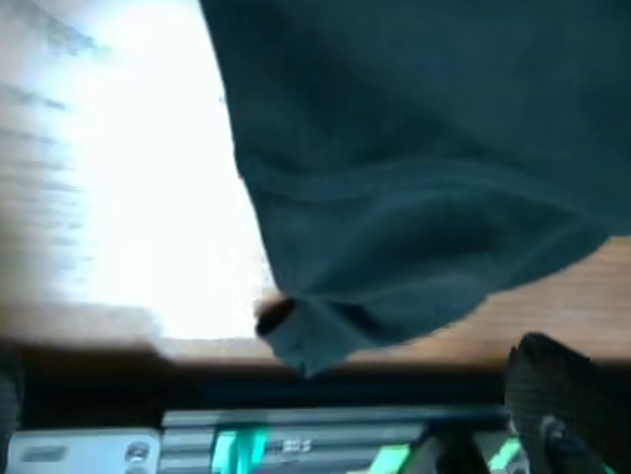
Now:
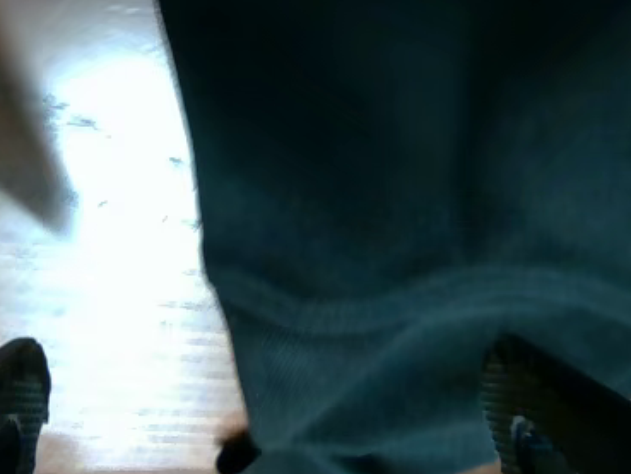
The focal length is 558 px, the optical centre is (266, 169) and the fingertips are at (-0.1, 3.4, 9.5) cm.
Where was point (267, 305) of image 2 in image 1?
[278, 184]
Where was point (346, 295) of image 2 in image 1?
[324, 171]
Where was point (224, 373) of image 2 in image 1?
[259, 259]
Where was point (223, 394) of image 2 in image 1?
[259, 275]
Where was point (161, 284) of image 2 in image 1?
[218, 193]
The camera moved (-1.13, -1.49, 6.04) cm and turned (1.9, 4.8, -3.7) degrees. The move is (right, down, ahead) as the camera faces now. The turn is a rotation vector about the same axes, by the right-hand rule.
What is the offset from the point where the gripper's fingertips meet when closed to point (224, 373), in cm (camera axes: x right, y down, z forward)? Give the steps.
Same point in image 1: (259, 259)
Lens distortion: small
Without the rotation = (259, 259) rotated by (-1.9, -4.8, 3.7) degrees = (205, 276)
Shift in y = 276 - 373 = -97 px
Pixels from centre = 276 - 169 = 107 px
Depth = (focal length · move down - pixels from centre · move ahead) / shift = (558 · (-1.49) - 107 · 6.04) / (-97) = (-831.42 - 646.28) / (-97) = -1477.7 / (-97) = 15.2 cm
Right of the camera = (x - centre x) · depth / focal length = (224 - 266) · 15.2 / 558 = -1.1 cm
Down from the camera = (y - centre y) · depth / focal length = (373 - 169) · 15.2 / 558 = 5.6 cm
From the fingertips = (right, down, depth) - fingertips = (-1.1, 5.6, 15.2) - (-0.1, 3.4, 9.5) = (-1.0, 2.2, 5.7) cm
Between the fingers? no
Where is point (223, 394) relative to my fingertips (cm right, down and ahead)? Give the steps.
Same point in image 1: (259, 275)
Lens distortion: small
Without the rotation = (259, 275) rotated by (-1.9, -4.8, 3.7) degrees = (204, 293)
Shift in y = 293 - 394 = -101 px
Pixels from centre = 293 - 169 = 124 px
Depth = (focal length · move down - pixels from centre · move ahead) / shift = (558 · (-1.49) - 124 · 6.04) / (-101) = (-831.42 - 748.96) / (-101) = -1580.38 / (-101) = 15.6 cm
Right of the camera = (x - centre x) · depth / focal length = (223 - 266) · 15.6 / 558 = -1.2 cm
Down from the camera = (y - centre y) · depth / focal length = (394 - 169) · 15.6 / 558 = 6.3 cm
From the fingertips = (right, down, depth) - fingertips = (-1.2, 6.3, 15.6) - (-0.1, 3.4, 9.5) = (-1.1, 2.9, 6.1) cm
Between the fingers? no
